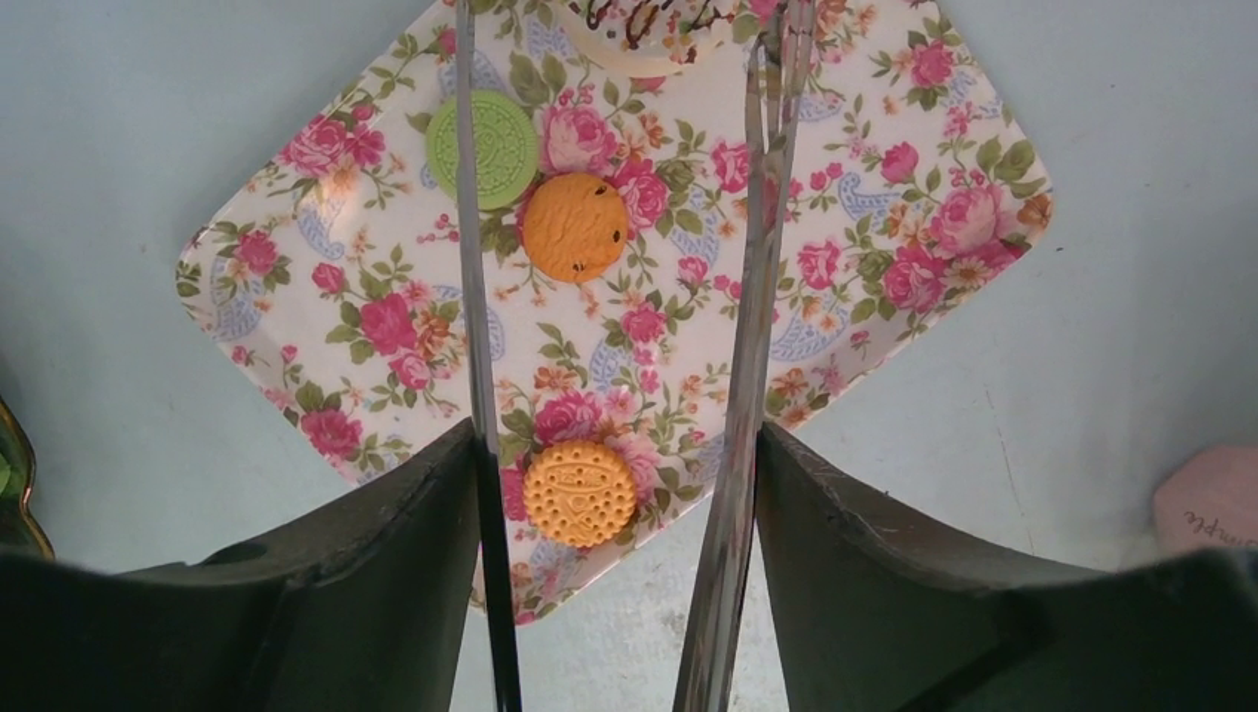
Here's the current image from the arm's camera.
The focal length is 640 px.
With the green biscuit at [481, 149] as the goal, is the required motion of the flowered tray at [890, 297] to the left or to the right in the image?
Left.
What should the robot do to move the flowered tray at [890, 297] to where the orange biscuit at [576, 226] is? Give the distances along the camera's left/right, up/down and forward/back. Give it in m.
Left by 0.130 m, then up by 0.027 m, then back by 0.014 m.
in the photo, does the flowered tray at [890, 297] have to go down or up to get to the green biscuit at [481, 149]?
Up.
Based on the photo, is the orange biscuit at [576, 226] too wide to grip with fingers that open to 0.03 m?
Yes.
